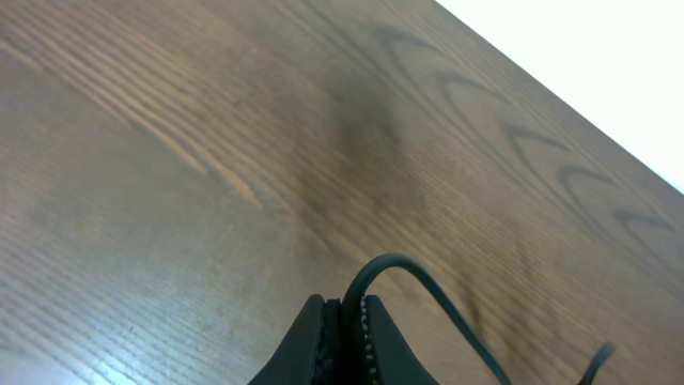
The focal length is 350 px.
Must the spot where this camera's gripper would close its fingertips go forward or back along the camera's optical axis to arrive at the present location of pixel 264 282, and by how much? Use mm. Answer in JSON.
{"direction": "forward", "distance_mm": 215}

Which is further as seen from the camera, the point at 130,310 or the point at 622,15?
the point at 622,15

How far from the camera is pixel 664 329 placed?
17.50 inches

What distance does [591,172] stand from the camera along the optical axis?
46.8 cm

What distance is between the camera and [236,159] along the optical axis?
0.327m

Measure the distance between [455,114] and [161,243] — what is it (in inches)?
13.54

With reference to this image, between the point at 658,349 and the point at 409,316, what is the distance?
0.351 meters

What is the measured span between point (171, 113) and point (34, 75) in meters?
0.110

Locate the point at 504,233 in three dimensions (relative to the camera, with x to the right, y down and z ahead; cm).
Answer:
(18.6, 4.7, 40.2)

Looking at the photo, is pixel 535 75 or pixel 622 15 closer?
pixel 622 15

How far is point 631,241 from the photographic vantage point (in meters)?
0.462

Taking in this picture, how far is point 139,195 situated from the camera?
295 millimetres

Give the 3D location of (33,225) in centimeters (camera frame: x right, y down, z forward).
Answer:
(-24.3, 2.5, 26.7)

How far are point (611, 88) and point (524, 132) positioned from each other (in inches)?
4.76

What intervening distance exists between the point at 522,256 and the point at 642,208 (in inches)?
9.21

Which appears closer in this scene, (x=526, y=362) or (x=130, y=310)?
(x=130, y=310)

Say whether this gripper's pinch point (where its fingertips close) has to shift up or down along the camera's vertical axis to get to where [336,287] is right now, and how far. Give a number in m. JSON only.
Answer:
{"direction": "down", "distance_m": 0.055}

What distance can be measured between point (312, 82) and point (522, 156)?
0.906 feet

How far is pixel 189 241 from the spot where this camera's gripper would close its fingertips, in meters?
0.244

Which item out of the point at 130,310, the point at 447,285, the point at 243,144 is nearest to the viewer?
the point at 130,310

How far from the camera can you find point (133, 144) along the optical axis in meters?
0.302

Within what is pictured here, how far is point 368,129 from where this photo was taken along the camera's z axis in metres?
0.378

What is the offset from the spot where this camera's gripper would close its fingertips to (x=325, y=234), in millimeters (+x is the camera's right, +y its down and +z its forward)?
(-18, 7, 242)

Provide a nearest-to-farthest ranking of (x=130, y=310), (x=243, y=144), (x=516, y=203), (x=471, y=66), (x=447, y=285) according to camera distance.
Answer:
(x=130, y=310) < (x=243, y=144) < (x=447, y=285) < (x=516, y=203) < (x=471, y=66)

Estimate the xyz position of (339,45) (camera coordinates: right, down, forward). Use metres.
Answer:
(-0.007, -0.167, 0.391)

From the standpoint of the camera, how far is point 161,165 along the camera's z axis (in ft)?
1.003

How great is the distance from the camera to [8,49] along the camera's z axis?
28.9 cm
